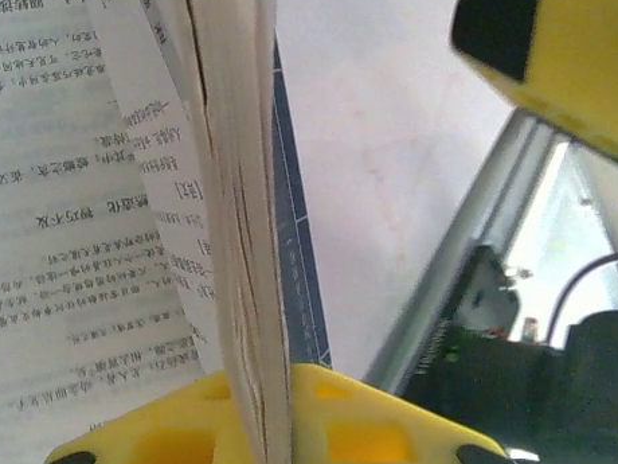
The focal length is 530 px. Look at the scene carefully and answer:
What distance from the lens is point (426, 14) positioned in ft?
1.185

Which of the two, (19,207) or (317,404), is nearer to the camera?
(317,404)

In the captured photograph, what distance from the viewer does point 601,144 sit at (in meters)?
0.137

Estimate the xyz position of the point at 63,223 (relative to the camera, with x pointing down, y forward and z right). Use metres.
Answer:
(-0.003, 0.186, -0.090)

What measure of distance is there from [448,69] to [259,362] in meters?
0.358

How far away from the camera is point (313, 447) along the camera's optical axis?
0.219 ft

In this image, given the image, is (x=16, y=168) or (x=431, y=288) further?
(x=431, y=288)

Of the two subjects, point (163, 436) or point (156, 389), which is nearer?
point (163, 436)

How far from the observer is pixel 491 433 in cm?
30.7

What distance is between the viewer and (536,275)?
470 millimetres

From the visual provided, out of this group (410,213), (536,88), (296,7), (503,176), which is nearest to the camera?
(536,88)

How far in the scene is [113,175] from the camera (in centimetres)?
19.8

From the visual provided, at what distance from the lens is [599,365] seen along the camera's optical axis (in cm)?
27.3

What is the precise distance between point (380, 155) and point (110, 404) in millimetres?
203

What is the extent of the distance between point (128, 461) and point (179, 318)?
157 mm

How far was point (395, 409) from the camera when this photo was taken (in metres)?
0.076

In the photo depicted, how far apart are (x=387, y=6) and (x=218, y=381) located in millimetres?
305

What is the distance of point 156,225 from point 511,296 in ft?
1.005

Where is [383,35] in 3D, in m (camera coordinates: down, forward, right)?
(-0.123, 0.327, 0.046)

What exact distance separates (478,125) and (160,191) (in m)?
0.293

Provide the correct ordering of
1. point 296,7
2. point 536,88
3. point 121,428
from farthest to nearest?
point 296,7 > point 536,88 > point 121,428

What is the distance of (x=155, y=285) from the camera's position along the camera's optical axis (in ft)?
0.688

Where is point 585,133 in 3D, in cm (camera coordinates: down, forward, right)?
(-2.5, 13.7, 7.0)
